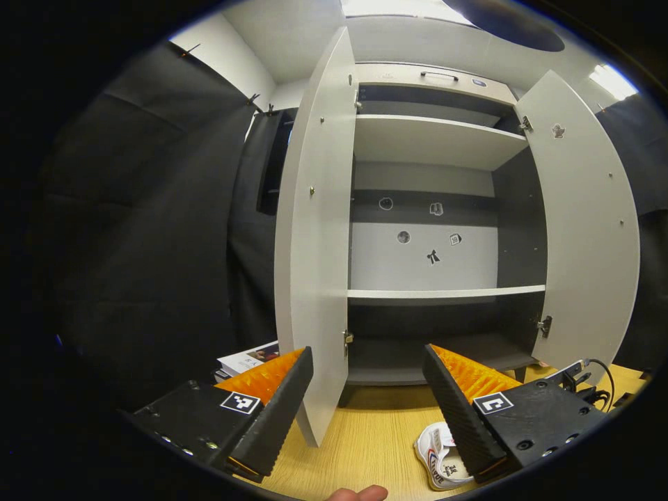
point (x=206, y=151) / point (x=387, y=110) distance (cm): 69.9
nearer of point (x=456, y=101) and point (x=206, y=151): point (x=456, y=101)
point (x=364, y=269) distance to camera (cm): 66.5
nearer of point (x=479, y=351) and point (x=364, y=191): point (x=479, y=351)
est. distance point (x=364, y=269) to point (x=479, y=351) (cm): 41.8
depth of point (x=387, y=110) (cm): 55.1
